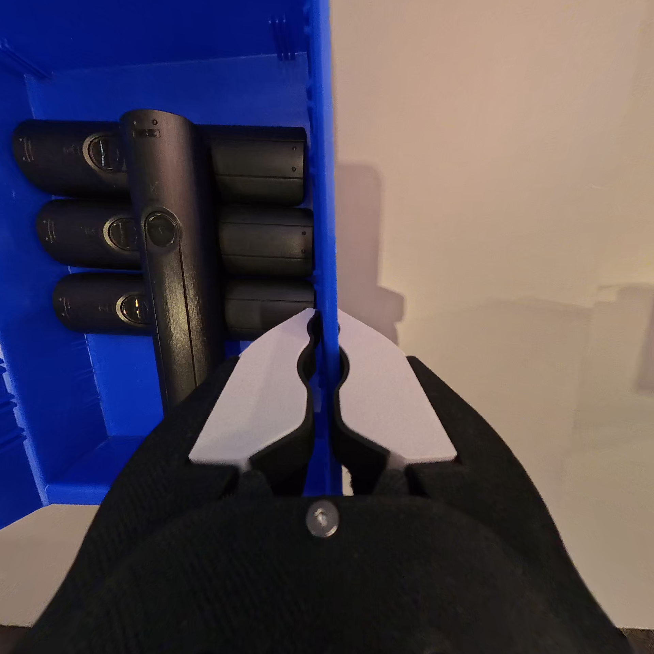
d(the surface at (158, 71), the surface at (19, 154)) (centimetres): 9
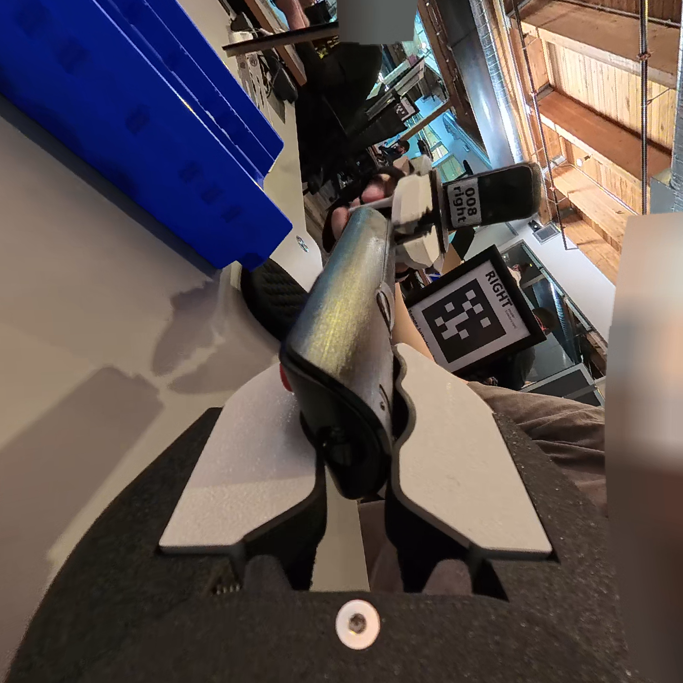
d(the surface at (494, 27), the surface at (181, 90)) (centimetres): 635
